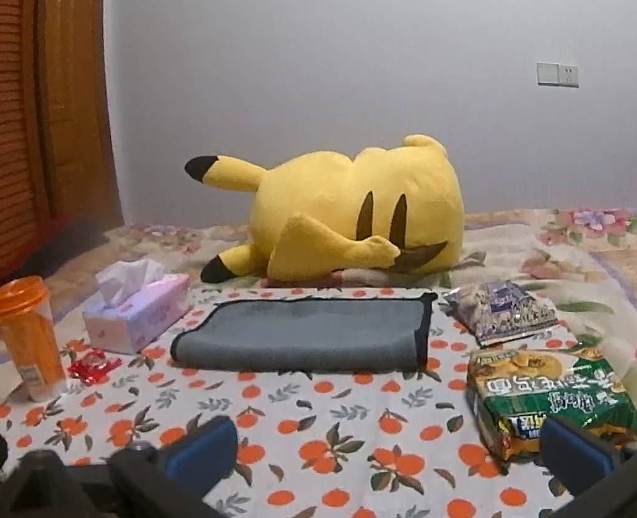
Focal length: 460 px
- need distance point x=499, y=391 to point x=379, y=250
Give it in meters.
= 0.403
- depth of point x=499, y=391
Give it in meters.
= 0.351
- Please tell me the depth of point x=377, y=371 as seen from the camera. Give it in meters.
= 0.478
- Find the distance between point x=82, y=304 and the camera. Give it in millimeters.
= 775
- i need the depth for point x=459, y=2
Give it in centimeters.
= 154.7
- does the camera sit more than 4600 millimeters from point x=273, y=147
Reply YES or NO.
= NO.
